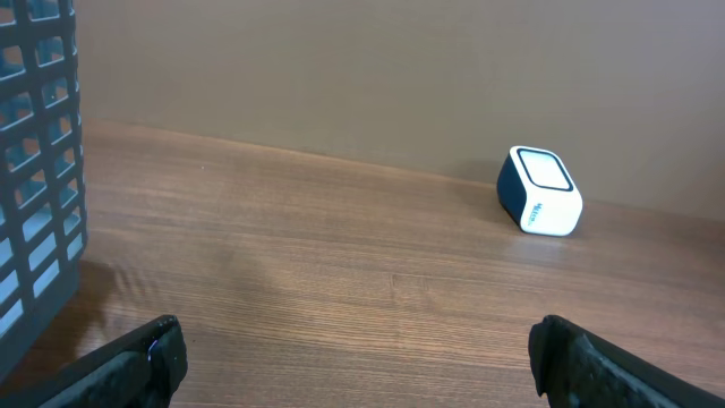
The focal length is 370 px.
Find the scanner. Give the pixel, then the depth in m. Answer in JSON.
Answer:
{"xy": [539, 189], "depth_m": 0.503}

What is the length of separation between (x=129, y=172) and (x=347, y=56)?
33.5 centimetres

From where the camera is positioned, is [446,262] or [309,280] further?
[446,262]

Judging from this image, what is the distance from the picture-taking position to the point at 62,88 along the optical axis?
0.220 m

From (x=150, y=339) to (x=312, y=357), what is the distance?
0.222m

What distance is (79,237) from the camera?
27.3 centimetres

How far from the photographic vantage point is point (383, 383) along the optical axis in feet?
0.909

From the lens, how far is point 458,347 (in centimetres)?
32.1

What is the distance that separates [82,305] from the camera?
0.285 meters

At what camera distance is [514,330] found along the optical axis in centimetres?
35.0

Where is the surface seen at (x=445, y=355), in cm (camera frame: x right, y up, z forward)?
(7.0, -12.8, 31.1)

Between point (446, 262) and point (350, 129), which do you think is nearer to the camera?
point (446, 262)

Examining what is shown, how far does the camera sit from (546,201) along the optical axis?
500 millimetres

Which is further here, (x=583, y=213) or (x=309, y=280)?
(x=583, y=213)

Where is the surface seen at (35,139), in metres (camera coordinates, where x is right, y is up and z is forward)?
(-0.188, 0.037, 0.208)

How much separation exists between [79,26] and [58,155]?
0.416 m

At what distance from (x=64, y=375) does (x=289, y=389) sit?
0.723 ft

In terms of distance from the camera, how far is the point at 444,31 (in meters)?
0.527
